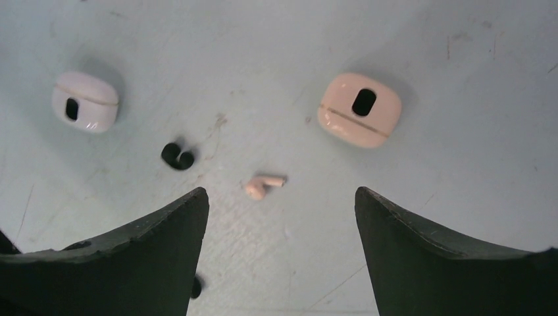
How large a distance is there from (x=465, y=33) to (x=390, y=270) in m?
0.174

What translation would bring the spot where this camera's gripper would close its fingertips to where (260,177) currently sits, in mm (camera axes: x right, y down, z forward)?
(-16, -2, 82)

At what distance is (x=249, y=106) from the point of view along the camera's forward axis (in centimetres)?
22.5

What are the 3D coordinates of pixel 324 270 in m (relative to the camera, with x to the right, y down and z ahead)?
(0.037, 0.095, 0.240)

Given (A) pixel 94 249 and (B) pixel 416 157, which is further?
(B) pixel 416 157

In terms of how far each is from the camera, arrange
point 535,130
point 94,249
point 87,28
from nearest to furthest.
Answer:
point 94,249
point 535,130
point 87,28

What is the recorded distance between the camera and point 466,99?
0.641 feet

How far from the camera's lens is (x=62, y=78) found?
0.227 metres

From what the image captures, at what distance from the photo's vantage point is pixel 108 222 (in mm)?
271

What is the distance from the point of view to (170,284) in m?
0.101

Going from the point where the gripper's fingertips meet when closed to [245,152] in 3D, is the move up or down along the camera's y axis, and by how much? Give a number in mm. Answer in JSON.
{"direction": "up", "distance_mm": 23}

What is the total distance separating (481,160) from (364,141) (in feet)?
0.289

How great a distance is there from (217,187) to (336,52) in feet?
0.472

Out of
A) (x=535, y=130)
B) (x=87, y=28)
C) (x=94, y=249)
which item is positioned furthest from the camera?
(x=87, y=28)

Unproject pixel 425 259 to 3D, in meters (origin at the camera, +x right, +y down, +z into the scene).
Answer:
(0.039, 0.027, 0.076)

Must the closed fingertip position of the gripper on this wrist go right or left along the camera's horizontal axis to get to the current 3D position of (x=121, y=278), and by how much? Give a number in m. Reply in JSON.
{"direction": "left", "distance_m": 0.039}

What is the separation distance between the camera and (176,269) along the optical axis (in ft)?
0.345

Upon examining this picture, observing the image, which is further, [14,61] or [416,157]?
[14,61]

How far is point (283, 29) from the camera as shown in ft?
0.686

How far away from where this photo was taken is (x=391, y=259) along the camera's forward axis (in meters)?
0.099

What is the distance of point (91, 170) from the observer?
10.38 inches

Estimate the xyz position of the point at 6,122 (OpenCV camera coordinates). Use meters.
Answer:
(-0.265, -0.035, 0.271)

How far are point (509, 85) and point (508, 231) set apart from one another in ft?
0.345

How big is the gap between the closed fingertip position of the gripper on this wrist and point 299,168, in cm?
8.0

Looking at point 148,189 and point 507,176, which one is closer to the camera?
point 507,176

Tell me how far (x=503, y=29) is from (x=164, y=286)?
0.242 metres

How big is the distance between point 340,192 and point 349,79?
0.285ft
